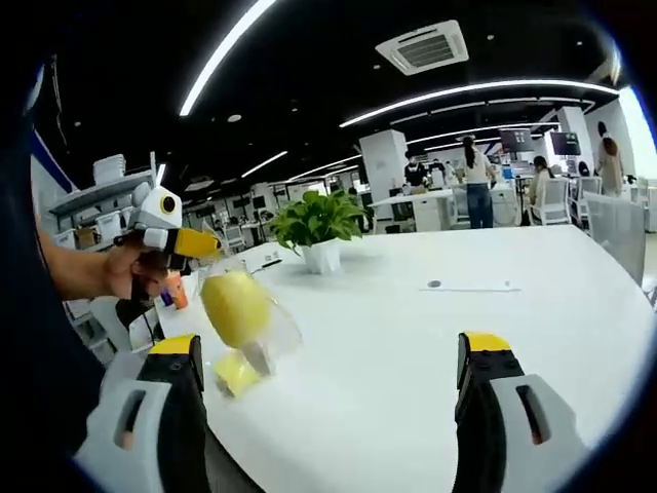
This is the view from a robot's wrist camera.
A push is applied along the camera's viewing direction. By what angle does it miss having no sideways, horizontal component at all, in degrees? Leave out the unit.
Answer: 77
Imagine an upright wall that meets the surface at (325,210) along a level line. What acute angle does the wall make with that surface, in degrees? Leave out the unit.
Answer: 4
